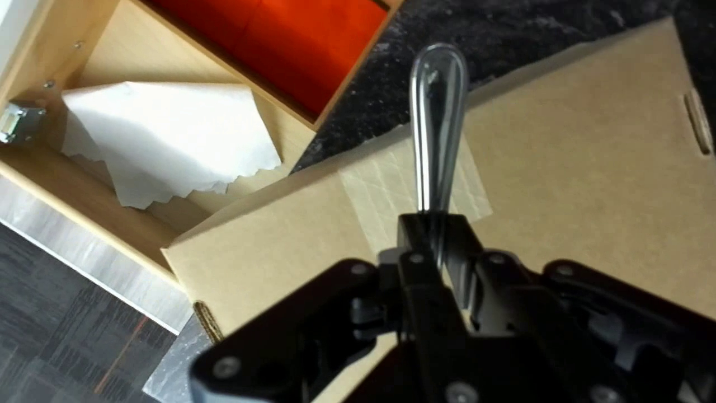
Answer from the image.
> For the spot at [85, 280] and the knife @ [439, 112], whose distance to the camera is larger? Answer in a sentence.
That would be the spot at [85, 280].
> how far apart the knife @ [439, 112] and the spot at [379, 310]
Roughly is fine. Answer in a sentence.
They're about 8 cm apart.
> For the spot at [630, 148] and the spot at [253, 378], how much farther from the camera is the first? Roughly is fine. Tell me briefly.
Around 15 cm deeper.
> From the spot at [85, 280], how far is the spot at [506, 138]? Roughly is fine. Answer in a sentence.
My estimate is 148 cm.
> For this image, is the spot at [145, 19] less than 100 cm away from the camera? True or false?
true
> Estimate depth: the spot at [379, 310]. Roughly is fine. Tell me briefly.
12 cm or so.
